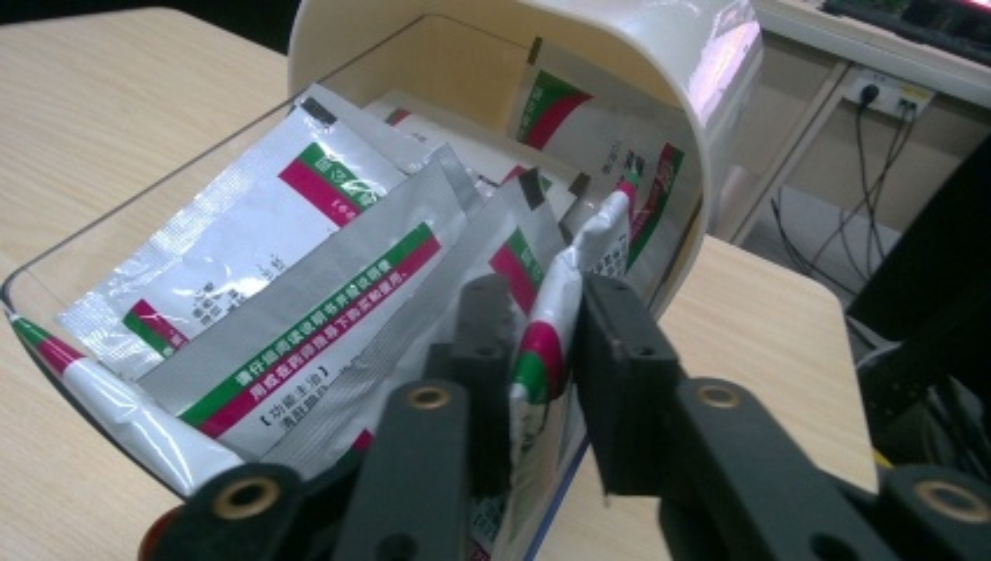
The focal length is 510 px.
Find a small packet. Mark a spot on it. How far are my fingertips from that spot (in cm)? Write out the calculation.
Where the fingertips would meet: pixel (534, 309), depth ≈ 11.2 cm
Small packet: pixel (246, 379), depth ≈ 8.9 cm
Ahead = object depth - fingertip depth = 8.9 - 11.2 = -2.3 cm
Right of the fingertips ≈ -5.2 cm
Down from the fingertips ≈ 1.1 cm
Distance = sqrt(ahead^2 + right^2 + down^2) = sqrt((-2.3)^2 + (-5.2)^2 + 1.1^2) = 5.8 cm
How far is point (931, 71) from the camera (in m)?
1.130
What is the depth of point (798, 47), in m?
1.222
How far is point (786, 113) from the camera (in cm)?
130.8
